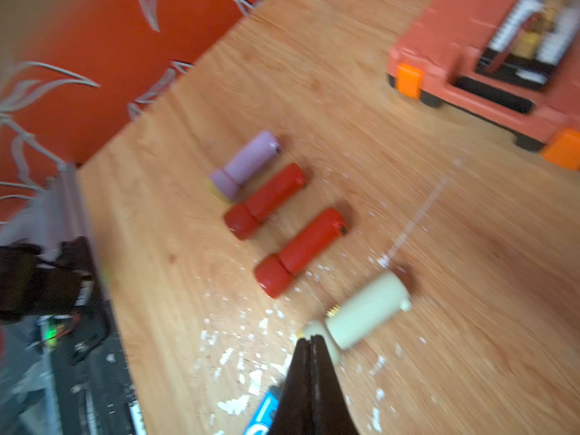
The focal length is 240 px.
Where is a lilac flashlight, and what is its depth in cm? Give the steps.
Position in the image: (248, 164)
Endpoints: (218, 190), (275, 136)
Apparent span = sqrt((275 - 218)^2 + (190 - 136)^2) = 79 px
True span ≈ 11.2 cm
Depth = focal length * true span / apparent span = 240 * 11.2 / 79 = 34.0 cm
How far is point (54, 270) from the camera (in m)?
0.357
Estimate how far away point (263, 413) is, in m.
0.244
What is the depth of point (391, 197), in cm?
31.5
